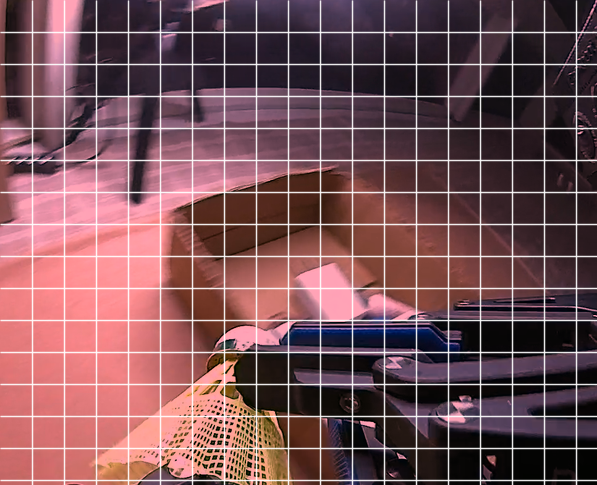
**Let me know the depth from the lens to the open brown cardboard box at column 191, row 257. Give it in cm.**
Approx. 21.8 centimeters.

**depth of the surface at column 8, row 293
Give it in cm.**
Approx. 21.1 centimeters.

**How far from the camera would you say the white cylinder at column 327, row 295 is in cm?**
Approx. 26.5 centimeters.

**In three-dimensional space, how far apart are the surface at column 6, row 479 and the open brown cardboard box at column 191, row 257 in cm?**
Approx. 17.5 centimeters.

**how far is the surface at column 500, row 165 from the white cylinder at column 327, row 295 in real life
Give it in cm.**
Approx. 72.2 centimeters.

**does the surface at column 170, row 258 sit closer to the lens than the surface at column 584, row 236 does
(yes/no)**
Yes.

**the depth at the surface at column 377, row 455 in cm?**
Approx. 8.0 centimeters.

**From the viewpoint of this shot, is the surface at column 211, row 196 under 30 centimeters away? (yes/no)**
Yes.

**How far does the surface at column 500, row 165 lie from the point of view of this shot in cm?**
Approx. 78.4 centimeters.

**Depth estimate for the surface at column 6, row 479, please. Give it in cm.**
Approx. 13.1 centimeters.

